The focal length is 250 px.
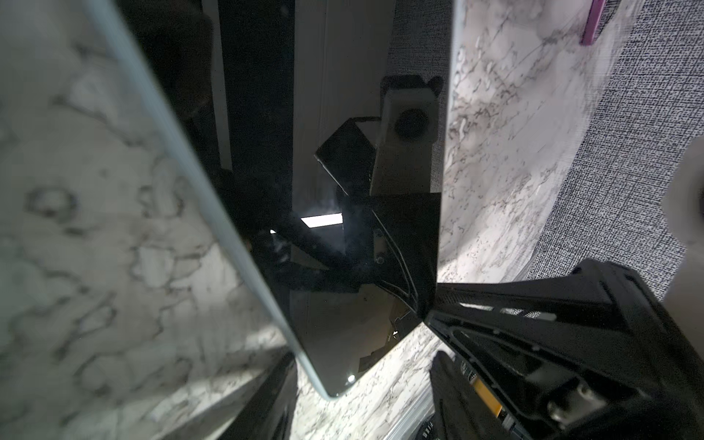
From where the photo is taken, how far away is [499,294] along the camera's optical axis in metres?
0.12

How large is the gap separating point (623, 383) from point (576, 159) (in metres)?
0.58

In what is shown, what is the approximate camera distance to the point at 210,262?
6.1cm

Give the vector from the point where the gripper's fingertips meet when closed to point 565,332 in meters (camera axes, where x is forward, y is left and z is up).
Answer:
(0.008, -0.086, 0.009)

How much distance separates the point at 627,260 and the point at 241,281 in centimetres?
70.9

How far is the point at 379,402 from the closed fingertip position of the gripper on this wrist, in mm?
120

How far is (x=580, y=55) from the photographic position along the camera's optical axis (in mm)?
228

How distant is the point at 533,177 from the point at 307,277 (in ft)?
0.96

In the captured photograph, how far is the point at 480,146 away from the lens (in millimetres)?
147

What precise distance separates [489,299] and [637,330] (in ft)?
0.18

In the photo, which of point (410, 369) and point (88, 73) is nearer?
point (88, 73)

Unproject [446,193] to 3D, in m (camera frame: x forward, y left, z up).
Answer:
(0.138, -0.048, 0.017)

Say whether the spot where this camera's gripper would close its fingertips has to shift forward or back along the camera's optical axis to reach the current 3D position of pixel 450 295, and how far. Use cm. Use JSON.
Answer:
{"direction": "forward", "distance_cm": 3.8}

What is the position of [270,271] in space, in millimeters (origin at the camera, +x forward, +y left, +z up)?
(71, 26, -13)

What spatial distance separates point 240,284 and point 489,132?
15.3 centimetres

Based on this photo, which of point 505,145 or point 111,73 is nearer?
point 111,73

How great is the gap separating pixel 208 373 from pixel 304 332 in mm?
30

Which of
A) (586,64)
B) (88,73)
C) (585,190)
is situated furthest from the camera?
(585,190)

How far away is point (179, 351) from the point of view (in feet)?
0.21

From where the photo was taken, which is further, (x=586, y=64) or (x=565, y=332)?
(x=586, y=64)

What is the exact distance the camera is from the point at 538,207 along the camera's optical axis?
373 mm

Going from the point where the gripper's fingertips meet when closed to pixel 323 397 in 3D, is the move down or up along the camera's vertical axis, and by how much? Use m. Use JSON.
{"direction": "down", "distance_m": 0.025}

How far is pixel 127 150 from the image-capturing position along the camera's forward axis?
1.71 inches

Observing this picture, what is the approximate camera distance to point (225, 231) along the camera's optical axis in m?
0.06

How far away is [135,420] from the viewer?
0.06 meters

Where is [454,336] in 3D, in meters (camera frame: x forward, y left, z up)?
(0.126, -0.048, -0.053)

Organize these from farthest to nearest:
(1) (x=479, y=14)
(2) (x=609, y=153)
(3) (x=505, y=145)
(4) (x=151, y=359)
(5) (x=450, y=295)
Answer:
(2) (x=609, y=153) > (3) (x=505, y=145) > (5) (x=450, y=295) > (1) (x=479, y=14) > (4) (x=151, y=359)
